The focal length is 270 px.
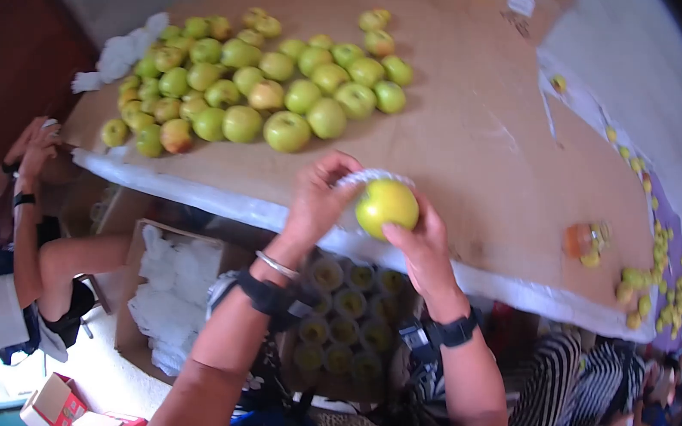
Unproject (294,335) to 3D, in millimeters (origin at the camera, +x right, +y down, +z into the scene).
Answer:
(-116, 314, 617)

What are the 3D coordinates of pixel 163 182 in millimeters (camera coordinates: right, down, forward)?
(-324, -60, 404)

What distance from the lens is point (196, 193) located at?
0.402m

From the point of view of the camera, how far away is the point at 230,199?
399 mm

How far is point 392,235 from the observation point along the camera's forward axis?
9.98 inches

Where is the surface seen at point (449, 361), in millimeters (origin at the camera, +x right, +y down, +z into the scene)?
(138, 183, 273)

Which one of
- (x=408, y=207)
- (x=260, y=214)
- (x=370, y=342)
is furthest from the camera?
(x=370, y=342)

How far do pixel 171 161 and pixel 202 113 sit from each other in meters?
0.107

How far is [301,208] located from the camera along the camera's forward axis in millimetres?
270

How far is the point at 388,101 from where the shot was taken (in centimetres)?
43.6

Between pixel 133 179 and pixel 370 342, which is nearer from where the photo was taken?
pixel 133 179

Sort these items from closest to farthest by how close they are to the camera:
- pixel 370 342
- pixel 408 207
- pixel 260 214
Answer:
pixel 408 207 → pixel 260 214 → pixel 370 342

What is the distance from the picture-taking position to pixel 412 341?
0.283m

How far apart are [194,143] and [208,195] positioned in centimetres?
10.2

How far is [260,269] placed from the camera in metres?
0.267

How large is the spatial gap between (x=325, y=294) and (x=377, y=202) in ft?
1.411

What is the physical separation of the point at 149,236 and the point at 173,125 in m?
0.330

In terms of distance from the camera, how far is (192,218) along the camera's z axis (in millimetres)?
699

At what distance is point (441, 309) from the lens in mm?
270

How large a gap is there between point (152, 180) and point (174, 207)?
0.415 meters

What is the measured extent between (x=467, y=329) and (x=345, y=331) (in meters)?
0.439

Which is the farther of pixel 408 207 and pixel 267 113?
pixel 267 113
